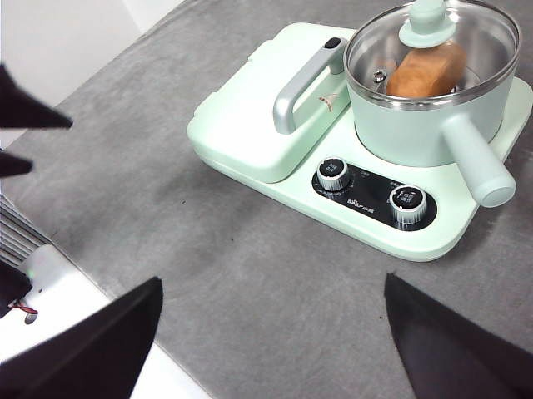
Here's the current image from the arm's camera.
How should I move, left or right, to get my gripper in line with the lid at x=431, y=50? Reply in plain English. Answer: To grasp the lid at x=431, y=50, the jaws have to slide right.
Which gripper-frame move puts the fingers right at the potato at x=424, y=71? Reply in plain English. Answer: In gripper coordinates, the offset from the fingertips to the potato at x=424, y=71 is 14.2 centimetres to the right, 5.5 centimetres up and 27.2 centimetres forward.
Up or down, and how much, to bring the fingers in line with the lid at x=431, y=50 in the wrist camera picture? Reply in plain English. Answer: Measured in the wrist cam image, the lid at x=431, y=50's vertical distance from the end effector's aim line is 7.4 centimetres up.
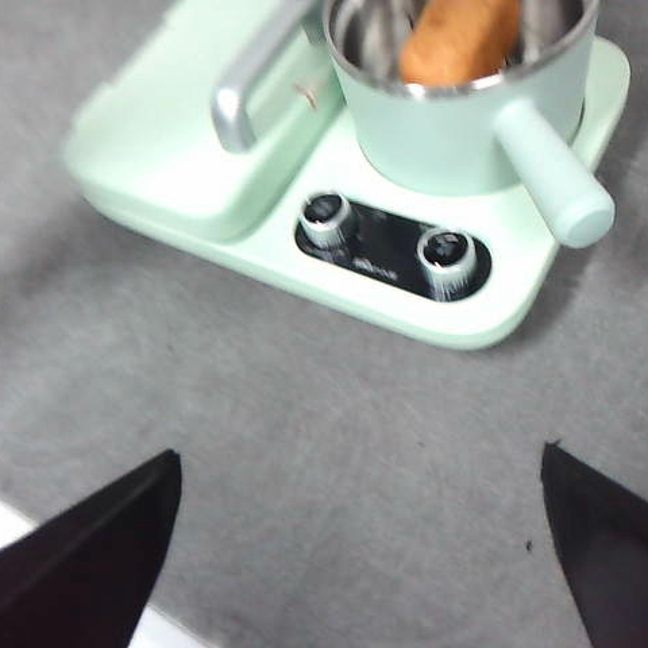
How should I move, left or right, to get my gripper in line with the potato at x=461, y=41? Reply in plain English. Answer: To grasp the potato at x=461, y=41, the jaws have to slide right.
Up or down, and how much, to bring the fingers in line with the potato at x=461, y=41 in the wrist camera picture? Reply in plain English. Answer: Measured in the wrist cam image, the potato at x=461, y=41's vertical distance from the end effector's aim line is 9.5 centimetres up.
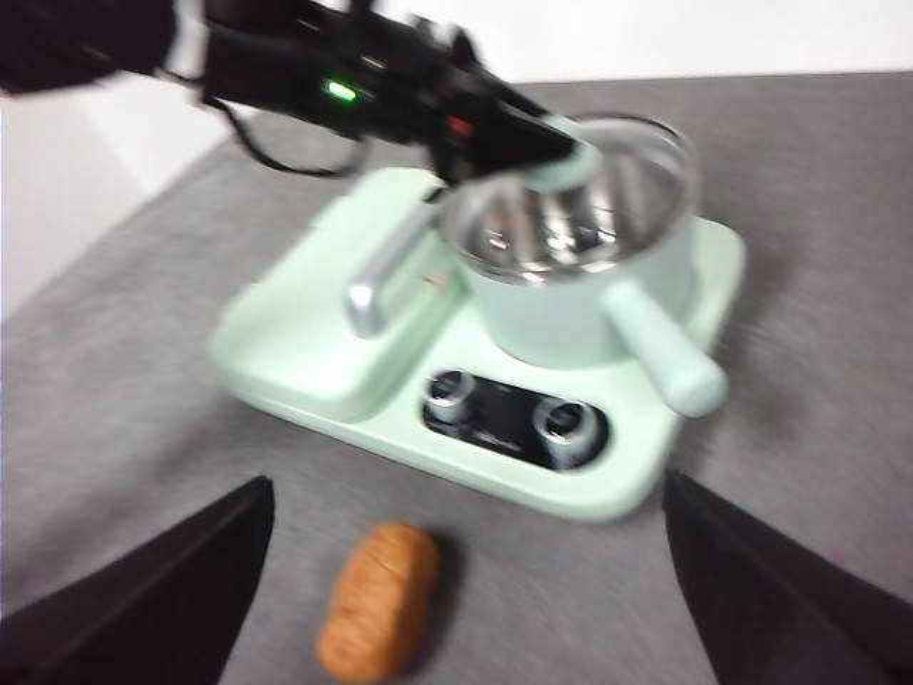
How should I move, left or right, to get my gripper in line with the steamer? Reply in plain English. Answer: To grasp the steamer, the jaws have to slide right.
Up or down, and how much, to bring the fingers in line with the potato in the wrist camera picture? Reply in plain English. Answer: Measured in the wrist cam image, the potato's vertical distance from the end effector's aim line is 19.7 centimetres down.
